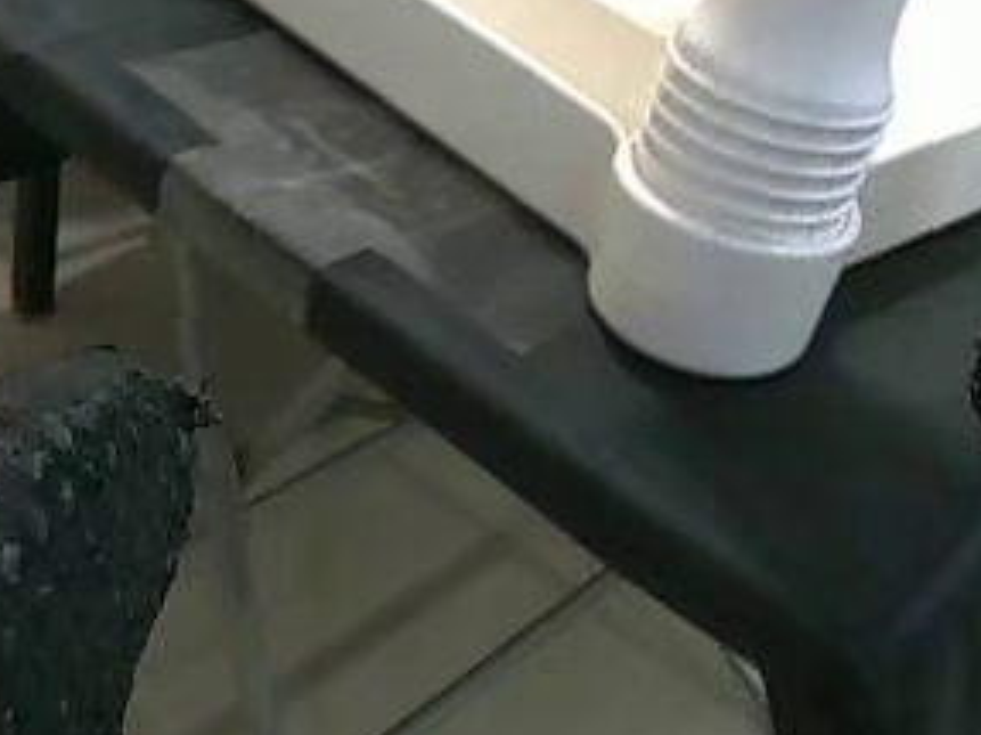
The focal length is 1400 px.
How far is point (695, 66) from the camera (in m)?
0.288
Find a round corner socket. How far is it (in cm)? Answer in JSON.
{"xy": [712, 305], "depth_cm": 28.7}
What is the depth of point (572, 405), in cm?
27.6
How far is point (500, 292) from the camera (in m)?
0.304
